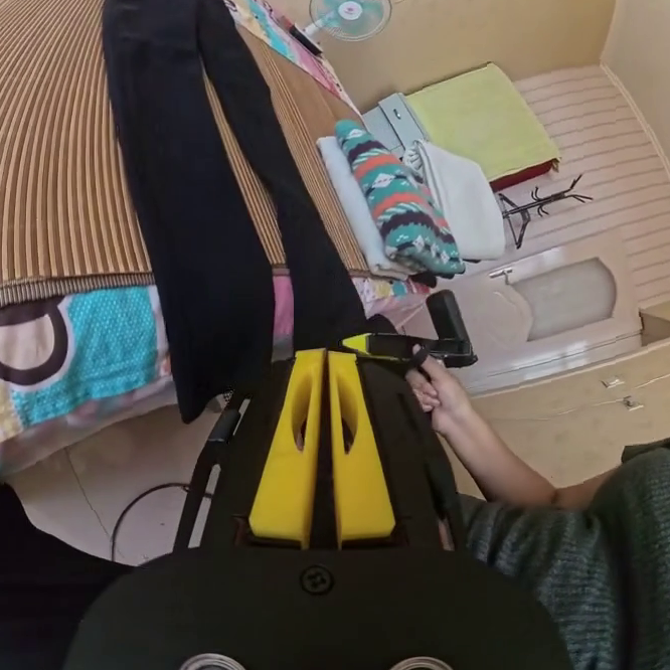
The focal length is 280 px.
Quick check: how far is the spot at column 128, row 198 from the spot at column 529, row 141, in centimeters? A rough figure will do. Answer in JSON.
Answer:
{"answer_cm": 261}
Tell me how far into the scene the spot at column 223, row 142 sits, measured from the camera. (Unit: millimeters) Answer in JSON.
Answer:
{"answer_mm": 353}
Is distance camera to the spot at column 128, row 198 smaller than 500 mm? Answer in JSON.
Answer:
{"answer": true}
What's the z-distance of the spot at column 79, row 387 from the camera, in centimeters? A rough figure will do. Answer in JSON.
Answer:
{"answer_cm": 17}
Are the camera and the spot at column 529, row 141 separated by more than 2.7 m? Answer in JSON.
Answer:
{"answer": false}
